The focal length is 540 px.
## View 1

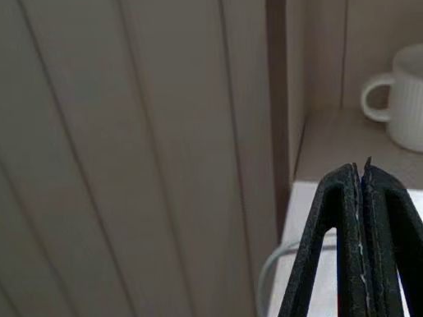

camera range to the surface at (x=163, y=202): 882 millimetres
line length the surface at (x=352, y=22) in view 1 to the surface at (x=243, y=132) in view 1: 229 millimetres
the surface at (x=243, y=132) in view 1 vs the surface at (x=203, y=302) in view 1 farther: the surface at (x=203, y=302) in view 1
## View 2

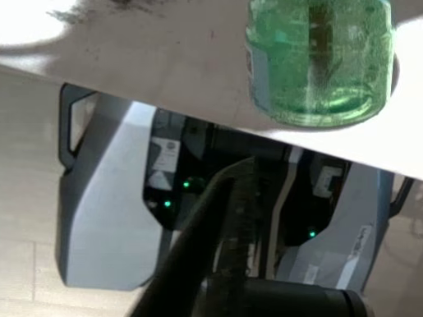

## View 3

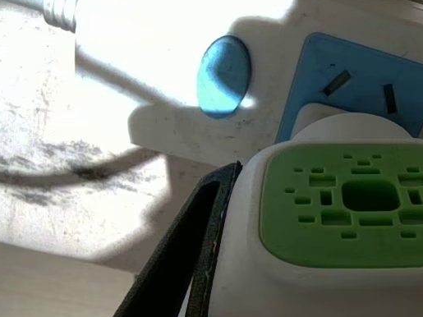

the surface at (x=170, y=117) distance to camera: 147 millimetres
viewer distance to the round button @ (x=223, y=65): 136 millimetres
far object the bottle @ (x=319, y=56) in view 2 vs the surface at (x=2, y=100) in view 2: the surface at (x=2, y=100) in view 2
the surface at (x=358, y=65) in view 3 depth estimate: 125 millimetres
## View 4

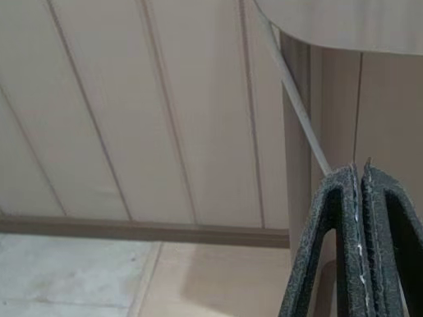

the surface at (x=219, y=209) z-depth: 935 millimetres
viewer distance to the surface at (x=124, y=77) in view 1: 752 millimetres
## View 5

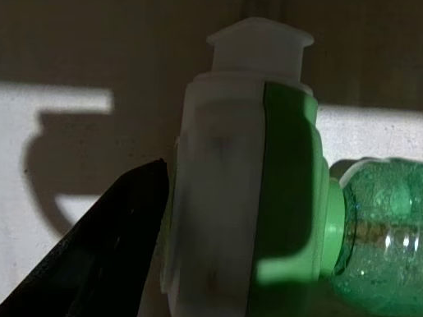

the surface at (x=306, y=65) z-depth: 168 millimetres
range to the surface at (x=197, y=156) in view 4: 861 millimetres
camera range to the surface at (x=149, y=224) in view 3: 180 millimetres
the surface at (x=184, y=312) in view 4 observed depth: 894 millimetres
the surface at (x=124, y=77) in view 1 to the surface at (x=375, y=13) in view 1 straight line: 341 millimetres
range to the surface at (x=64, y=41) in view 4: 775 millimetres
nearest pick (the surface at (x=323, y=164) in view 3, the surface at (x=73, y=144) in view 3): the surface at (x=323, y=164) in view 3
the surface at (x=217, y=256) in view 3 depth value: 86 millimetres
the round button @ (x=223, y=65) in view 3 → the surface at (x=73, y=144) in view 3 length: 58 millimetres
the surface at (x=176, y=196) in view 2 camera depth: 884 millimetres
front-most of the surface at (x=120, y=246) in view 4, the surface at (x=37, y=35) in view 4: the surface at (x=37, y=35) in view 4
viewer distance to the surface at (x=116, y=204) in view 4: 997 millimetres
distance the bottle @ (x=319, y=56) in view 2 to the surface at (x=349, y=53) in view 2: 8 millimetres
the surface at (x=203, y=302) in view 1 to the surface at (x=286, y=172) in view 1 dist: 562 millimetres
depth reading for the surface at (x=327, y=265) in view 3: 72 millimetres
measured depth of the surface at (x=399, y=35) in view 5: 171 millimetres
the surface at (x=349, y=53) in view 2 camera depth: 144 millimetres
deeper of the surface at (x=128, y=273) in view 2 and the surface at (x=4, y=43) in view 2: the surface at (x=128, y=273) in view 2
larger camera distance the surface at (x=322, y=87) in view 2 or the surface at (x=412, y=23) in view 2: the surface at (x=412, y=23) in view 2
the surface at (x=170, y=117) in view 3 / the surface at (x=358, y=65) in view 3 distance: 51 millimetres
